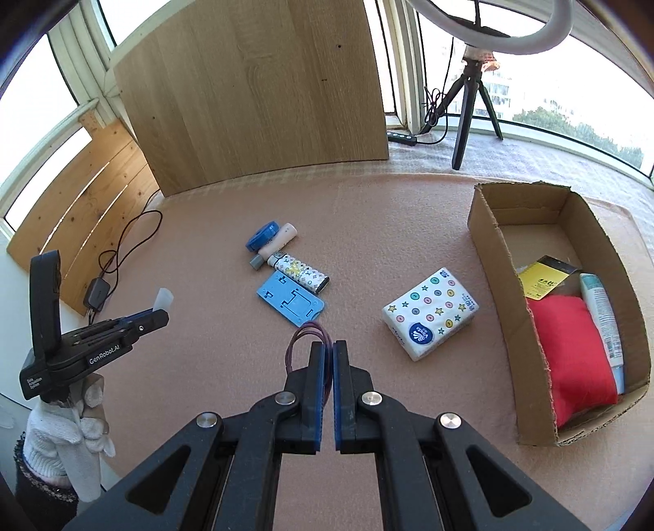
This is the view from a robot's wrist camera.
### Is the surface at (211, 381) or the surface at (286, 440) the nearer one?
the surface at (286, 440)

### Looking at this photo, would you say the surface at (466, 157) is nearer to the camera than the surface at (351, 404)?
no

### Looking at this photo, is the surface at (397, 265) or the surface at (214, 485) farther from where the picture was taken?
the surface at (397, 265)

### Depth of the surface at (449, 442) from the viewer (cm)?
roughly 5.4 centimeters

